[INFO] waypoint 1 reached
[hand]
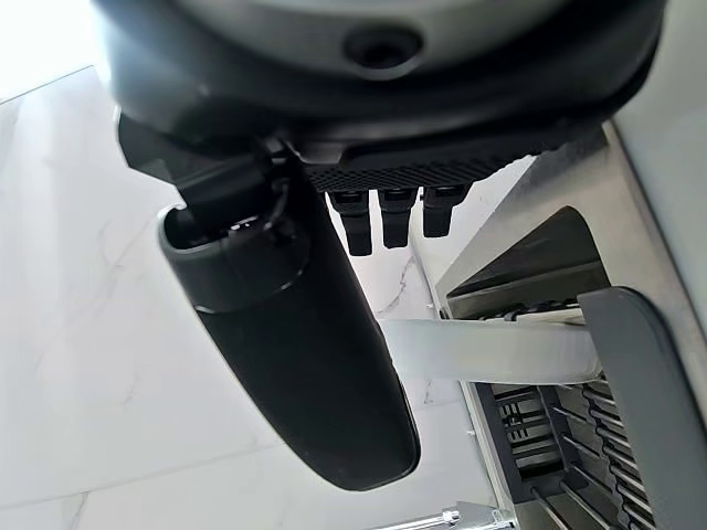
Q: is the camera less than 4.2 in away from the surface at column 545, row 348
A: no
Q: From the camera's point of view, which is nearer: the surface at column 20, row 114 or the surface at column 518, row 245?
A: the surface at column 518, row 245
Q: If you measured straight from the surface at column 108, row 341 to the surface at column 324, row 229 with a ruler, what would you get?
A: approximately 27.6 in
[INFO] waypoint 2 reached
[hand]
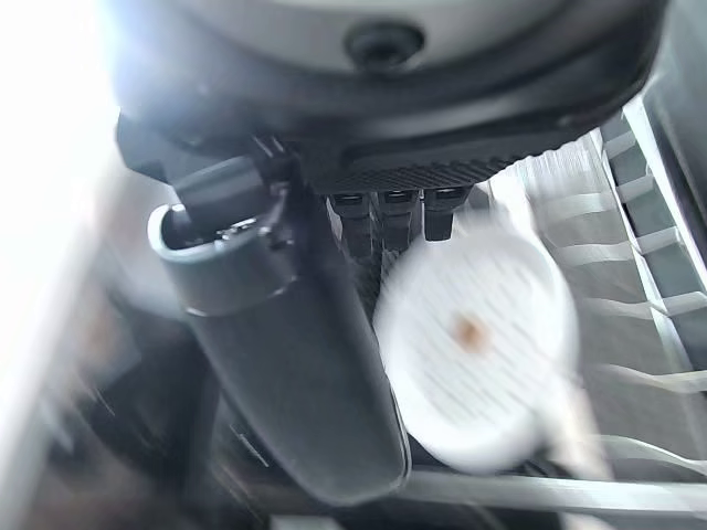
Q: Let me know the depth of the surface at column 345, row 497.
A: approximately 3.8 in
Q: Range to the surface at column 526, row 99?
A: approximately 1.8 in
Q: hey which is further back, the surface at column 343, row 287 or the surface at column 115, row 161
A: the surface at column 115, row 161
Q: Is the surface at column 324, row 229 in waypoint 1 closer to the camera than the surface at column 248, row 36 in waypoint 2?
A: no
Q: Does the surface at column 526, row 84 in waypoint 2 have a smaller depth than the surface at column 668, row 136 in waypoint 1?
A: yes
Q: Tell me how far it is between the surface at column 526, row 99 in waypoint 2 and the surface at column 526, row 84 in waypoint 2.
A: approximately 0.1 in
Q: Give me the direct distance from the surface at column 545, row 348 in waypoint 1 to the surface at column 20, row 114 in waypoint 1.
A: approximately 42.0 in
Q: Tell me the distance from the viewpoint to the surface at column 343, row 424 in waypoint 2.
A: approximately 3.3 in
